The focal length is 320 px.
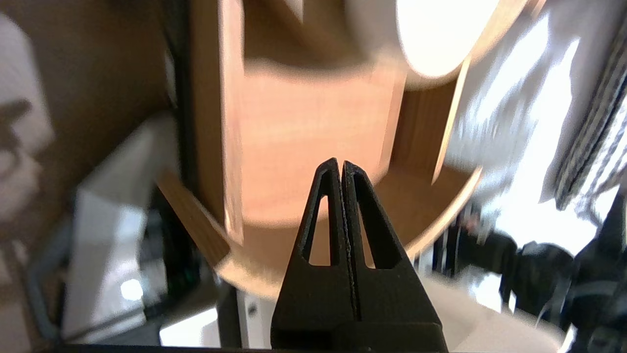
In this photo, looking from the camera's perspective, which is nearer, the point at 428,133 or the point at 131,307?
the point at 428,133

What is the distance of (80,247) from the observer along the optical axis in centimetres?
47.0

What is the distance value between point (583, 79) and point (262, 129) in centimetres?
58.1

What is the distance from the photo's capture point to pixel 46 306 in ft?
1.584

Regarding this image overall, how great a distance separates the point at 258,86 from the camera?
0.279 meters

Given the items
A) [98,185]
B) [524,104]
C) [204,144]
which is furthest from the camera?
[524,104]

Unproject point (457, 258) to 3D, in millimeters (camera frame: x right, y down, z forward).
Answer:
(260, 138, 572)

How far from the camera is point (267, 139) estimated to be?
0.990 feet

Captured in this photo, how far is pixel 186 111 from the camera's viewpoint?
234 mm

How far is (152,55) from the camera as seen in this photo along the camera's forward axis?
64.7cm

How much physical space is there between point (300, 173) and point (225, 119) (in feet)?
0.460

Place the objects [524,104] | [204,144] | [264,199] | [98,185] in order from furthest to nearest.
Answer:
[524,104] > [98,185] > [264,199] > [204,144]

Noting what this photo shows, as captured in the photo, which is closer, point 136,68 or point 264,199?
point 264,199

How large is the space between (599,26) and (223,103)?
63.5 centimetres

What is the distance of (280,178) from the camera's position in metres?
0.322

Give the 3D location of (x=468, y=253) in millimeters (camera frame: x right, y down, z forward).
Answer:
(276, 128, 564)

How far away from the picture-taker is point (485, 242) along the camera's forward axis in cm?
54.8

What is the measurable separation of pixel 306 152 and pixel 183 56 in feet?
0.500

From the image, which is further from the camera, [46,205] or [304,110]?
[46,205]

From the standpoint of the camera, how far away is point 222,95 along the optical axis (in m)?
0.199

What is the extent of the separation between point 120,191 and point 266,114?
308 millimetres

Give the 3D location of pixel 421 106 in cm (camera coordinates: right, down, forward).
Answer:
(12.8, -8.9, 37.6)

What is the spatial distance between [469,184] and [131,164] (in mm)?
457
